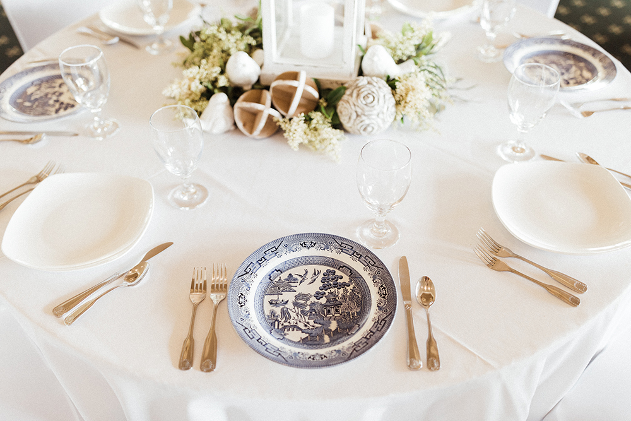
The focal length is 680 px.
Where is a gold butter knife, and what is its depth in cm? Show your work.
Location: (407, 303)
Edge pixels: (401, 257), (415, 369)
Span in the image = √((415 - 401)² + (369 - 257)²) = 113 px
True span ≈ 16.3 cm
Depth = focal length · true span / span in the image = 680 · 16.3 / 113 = 98.1 cm
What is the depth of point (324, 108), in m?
1.333
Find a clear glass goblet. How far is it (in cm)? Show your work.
Location: (383, 188)
Edge pixels: (377, 247), (387, 139)
Span in the image = √((387 - 377)² + (247 - 139)²) = 108 px
True span ≈ 17.2 cm
Depth = focal length · true span / span in the image = 680 · 17.2 / 108 = 108.3 cm
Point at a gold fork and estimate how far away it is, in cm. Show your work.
Location: (550, 272)
Edge pixels: (476, 234), (587, 290)
Span in the image = √((587 - 476)² + (290 - 234)²) = 124 px
True span ≈ 19.6 cm
Depth = focal length · true span / span in the image = 680 · 19.6 / 124 = 107.5 cm
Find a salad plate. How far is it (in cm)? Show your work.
Location: (312, 300)
Edge pixels: (228, 302), (395, 297)
Span in the image = √((395 - 228)² + (302 - 297)²) = 167 px
True span ≈ 24.7 cm
Depth = focal length · true span / span in the image = 680 · 24.7 / 167 = 100.6 cm
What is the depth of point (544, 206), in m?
1.139
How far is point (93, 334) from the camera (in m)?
0.984
